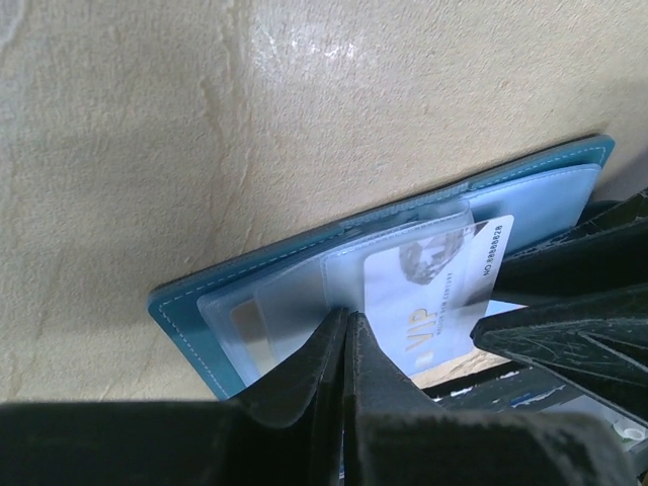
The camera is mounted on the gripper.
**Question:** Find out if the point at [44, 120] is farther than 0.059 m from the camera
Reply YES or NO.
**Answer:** YES

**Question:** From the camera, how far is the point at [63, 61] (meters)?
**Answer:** The point at [63, 61] sits about 0.078 m away.

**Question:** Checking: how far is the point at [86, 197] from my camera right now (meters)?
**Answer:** Its depth is about 0.097 m.

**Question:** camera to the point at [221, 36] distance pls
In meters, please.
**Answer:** Approximately 0.084 m.

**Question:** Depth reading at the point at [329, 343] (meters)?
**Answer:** The depth is 0.108 m.

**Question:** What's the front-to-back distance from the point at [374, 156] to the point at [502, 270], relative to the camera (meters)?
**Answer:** About 0.046 m further away.

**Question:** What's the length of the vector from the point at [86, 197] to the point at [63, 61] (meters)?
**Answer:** Straight line: 0.029 m.

